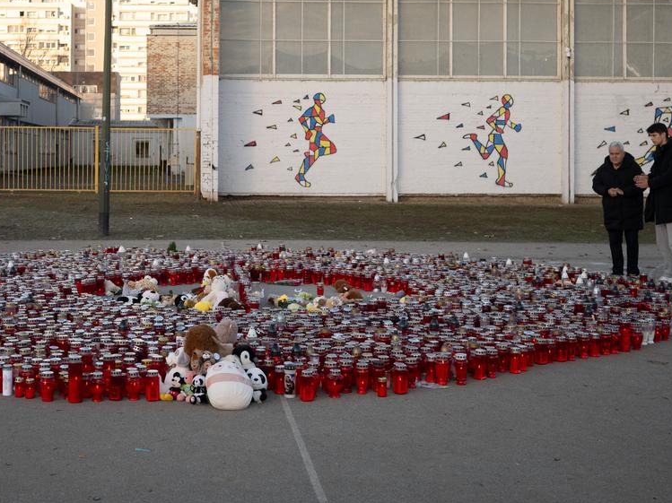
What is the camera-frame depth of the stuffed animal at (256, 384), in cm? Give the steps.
Opposite edges: (253, 365), (261, 403)
Physical size across the view: about 27.0 cm
Apparent size = sqrt((261 - 253)^2 + (403 - 365)^2) = 39 px
Focal length: about 850 px
Distance from the camera = focal length * physical size / apparent size = 850 * 27.0 / 39 = 588.5 cm
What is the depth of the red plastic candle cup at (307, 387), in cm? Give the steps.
Opposite edges: (307, 367), (307, 402)
Physical size across the view: about 23.9 cm
Apparent size = 402 - 367 = 35 px
Distance from the camera = focal length * physical size / apparent size = 850 * 23.9 / 35 = 580.4 cm
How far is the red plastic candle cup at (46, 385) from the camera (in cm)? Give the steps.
Opposite edges: (47, 369), (47, 402)
Physical size across the view: about 23.1 cm
Apparent size = 402 - 369 = 33 px
Distance from the camera = focal length * physical size / apparent size = 850 * 23.1 / 33 = 595.0 cm
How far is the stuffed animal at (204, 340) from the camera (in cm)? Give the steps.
Opposite edges: (183, 345), (221, 345)
Physical size across the view: about 27.8 cm
Apparent size = 221 - 183 = 38 px
Distance from the camera = focal length * physical size / apparent size = 850 * 27.8 / 38 = 621.8 cm
